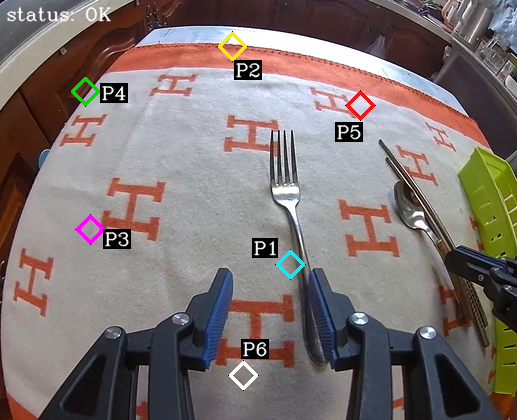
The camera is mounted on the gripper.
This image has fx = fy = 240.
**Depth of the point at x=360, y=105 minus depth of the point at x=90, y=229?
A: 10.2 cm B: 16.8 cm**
A

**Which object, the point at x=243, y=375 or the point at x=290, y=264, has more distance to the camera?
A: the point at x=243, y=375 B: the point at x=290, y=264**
B

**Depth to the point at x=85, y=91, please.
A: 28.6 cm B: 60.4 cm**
A

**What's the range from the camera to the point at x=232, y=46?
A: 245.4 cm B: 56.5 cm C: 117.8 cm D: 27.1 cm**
D

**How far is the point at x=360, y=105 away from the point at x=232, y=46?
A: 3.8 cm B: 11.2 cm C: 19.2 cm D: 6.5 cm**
C

